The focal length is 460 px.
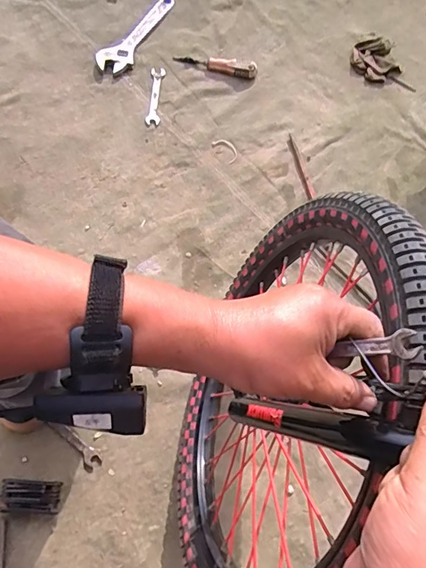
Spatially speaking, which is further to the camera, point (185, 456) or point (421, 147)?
point (421, 147)

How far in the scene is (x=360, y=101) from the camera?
3.326 feet

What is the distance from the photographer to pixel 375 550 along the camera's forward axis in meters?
0.201

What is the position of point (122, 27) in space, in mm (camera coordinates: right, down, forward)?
(-203, -573, 1020)

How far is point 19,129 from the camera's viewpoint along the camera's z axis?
0.908 metres

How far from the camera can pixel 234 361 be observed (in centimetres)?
28.4

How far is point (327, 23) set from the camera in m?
1.071

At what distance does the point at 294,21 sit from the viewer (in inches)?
41.46

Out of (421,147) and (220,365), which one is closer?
(220,365)

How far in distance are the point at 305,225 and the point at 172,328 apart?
346 mm

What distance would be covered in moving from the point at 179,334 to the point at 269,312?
59 millimetres

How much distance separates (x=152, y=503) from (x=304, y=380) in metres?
0.529

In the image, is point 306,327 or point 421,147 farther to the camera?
point 421,147

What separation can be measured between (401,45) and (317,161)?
0.388 meters

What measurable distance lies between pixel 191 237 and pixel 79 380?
0.601m

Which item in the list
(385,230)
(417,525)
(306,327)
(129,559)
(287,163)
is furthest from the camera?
(287,163)

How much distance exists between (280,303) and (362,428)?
10.7 cm

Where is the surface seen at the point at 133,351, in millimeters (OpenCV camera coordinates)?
(-48, 40, 274)

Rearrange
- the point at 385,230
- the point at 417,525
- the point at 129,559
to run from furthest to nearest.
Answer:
the point at 129,559, the point at 385,230, the point at 417,525

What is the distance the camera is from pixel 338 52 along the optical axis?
3.444ft

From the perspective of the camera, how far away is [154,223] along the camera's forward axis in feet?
2.851

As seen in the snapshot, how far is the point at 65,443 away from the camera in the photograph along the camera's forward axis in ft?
2.367

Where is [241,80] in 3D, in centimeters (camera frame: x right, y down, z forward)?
(6.3, -44.2, 99.1)
